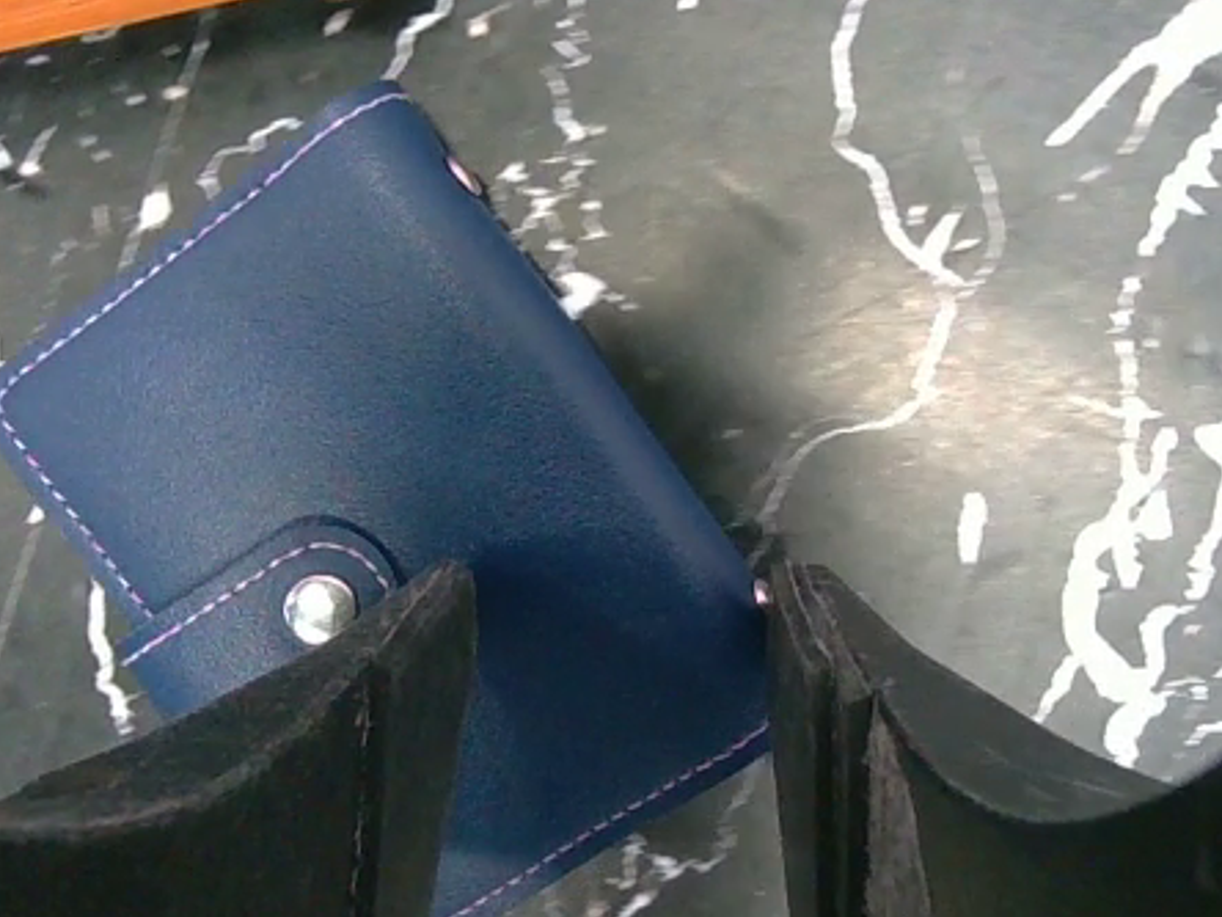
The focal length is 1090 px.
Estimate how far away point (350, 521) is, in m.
0.147
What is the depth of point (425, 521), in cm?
14.6
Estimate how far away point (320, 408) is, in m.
0.144
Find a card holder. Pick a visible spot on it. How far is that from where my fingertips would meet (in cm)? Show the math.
Where the fingertips would meet: at (620, 581), depth: about 14.9 cm
Card holder: at (337, 395), depth: about 14.3 cm
Ahead = object depth - fingertip depth = 14.3 - 14.9 = -0.6 cm
Right of the fingertips: about -3.7 cm
Down from the fingertips: about -2.5 cm
Straight-line distance = sqrt(ahead^2 + right^2 + down^2) = sqrt((-0.6)^2 + (-3.7)^2 + (-2.5)^2) = 4.5 cm
